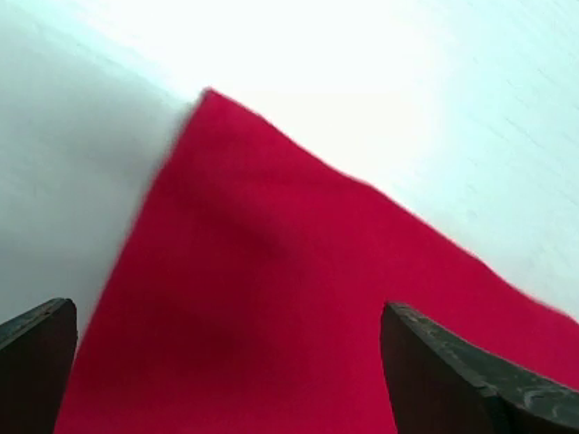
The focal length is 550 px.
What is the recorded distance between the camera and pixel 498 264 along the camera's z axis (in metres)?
0.229

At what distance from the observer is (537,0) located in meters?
0.208

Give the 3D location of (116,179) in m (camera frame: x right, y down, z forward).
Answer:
(-0.060, -0.013, 0.187)

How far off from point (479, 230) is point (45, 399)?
171 millimetres

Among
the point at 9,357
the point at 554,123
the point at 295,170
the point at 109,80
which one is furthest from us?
the point at 554,123

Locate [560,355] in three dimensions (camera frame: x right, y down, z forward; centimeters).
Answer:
(11.7, 6.0, 24.4)

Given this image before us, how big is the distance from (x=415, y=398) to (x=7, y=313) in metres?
0.146

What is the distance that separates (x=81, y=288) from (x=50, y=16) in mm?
92

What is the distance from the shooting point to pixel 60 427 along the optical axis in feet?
0.656

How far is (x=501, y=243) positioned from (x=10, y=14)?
19.7 cm

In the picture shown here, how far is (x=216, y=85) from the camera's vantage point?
0.188 metres

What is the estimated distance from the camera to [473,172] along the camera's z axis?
0.217m

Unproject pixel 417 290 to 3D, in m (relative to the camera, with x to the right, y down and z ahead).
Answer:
(0.051, 0.030, 0.222)

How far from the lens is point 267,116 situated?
0.194 m

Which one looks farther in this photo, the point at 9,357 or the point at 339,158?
the point at 339,158

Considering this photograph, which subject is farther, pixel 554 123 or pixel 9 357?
pixel 554 123

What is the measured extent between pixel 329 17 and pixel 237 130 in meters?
0.049

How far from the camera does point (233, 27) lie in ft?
0.608

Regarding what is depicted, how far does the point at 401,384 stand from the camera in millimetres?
129

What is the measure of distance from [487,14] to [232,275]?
0.429 feet

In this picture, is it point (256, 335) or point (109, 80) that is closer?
point (109, 80)

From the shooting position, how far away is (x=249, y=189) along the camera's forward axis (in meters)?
0.197

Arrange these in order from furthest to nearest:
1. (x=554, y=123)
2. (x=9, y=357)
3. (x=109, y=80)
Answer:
(x=554, y=123)
(x=109, y=80)
(x=9, y=357)
